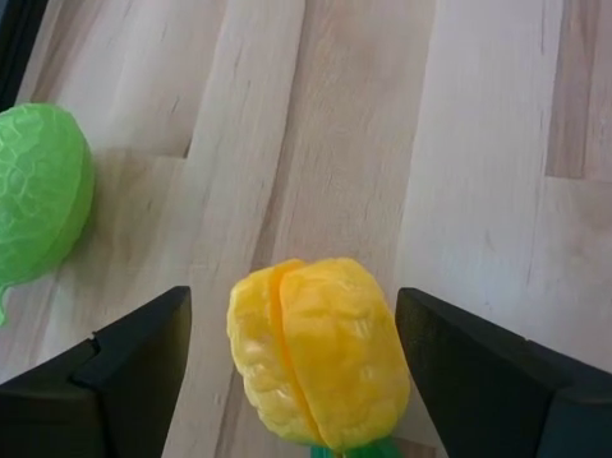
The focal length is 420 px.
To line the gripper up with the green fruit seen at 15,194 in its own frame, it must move 2.0 centimetres up.
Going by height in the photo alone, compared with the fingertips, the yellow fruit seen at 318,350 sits lower.
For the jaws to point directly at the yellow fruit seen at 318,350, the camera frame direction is down.
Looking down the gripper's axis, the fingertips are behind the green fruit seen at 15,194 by 3.6 centimetres.
